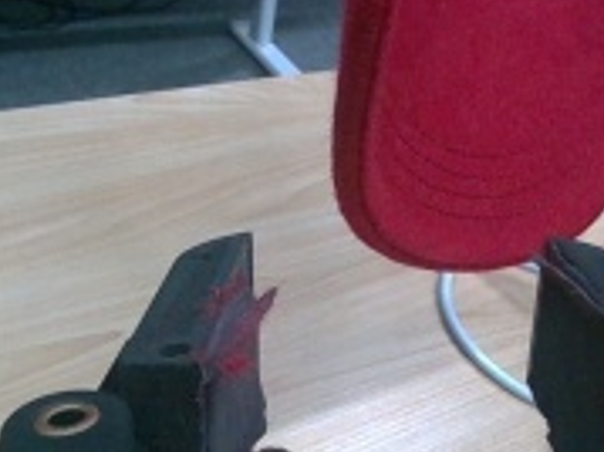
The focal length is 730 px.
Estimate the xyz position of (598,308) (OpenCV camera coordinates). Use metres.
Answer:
(0.035, 0.010, 0.085)

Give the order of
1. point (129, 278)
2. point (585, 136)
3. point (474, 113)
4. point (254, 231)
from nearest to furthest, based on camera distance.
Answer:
point (474, 113), point (585, 136), point (129, 278), point (254, 231)

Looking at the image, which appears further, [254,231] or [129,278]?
[254,231]

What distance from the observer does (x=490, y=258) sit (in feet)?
0.585

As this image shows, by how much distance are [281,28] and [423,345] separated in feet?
5.890

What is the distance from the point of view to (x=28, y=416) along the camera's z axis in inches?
2.77

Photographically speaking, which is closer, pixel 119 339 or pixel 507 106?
pixel 507 106

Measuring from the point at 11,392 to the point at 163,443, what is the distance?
0.747 feet

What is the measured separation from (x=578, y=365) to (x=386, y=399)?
220mm

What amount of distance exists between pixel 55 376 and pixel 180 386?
23.3 cm

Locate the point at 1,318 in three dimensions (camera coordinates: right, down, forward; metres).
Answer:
(-0.125, 0.039, 0.306)

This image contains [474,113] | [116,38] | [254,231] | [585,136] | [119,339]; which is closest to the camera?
[474,113]

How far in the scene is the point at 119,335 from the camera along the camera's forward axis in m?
0.309

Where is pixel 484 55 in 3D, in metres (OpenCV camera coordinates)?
(0.044, -0.041, 0.179)

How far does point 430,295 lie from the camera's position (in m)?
0.364

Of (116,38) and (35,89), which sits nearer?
(35,89)

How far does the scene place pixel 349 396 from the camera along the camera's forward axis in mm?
302

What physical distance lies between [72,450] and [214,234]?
31.0cm

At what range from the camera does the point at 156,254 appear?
0.354m

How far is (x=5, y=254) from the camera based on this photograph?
33.7 centimetres

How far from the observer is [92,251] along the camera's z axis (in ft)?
1.149

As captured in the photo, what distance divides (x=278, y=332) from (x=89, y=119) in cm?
19.9

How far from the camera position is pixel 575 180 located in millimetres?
193
